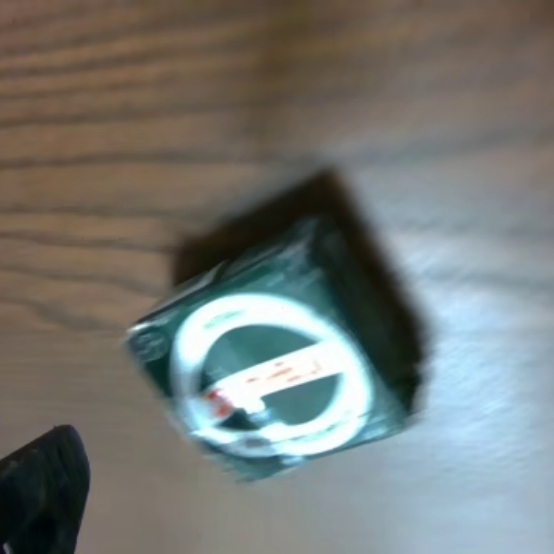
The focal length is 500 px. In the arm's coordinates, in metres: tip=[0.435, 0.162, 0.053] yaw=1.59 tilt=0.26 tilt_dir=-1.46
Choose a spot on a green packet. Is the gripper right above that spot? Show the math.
Green packet: pixel (276, 359)
Going straight down, the gripper lands at: (366, 348)
Error right in the image ~ -0.023 m
Error up in the image ~ -0.005 m
Image right, in the arm's axes = (cos(yaw), sin(yaw)) = (cos(1.59), sin(1.59)) = (-0.019, 1.000)
Image up, in the arm's axes = (-sin(yaw), cos(yaw)) = (-1.000, -0.019)
Move = error right * image right + error up * image up = -0.023 * (-0.019, 1.000) + (-0.005) * (-1.000, -0.019) = (0.005, -0.023) m
New position = tip + move = (0.435, 0.162) + (0.005, -0.023) = (0.440, 0.139) m
Length of the move = sqrt(0.005**2 + (-0.023)**2) = 0.024 m
Lined up (within 0.02 m)? 0.024 >= 0.02, so no
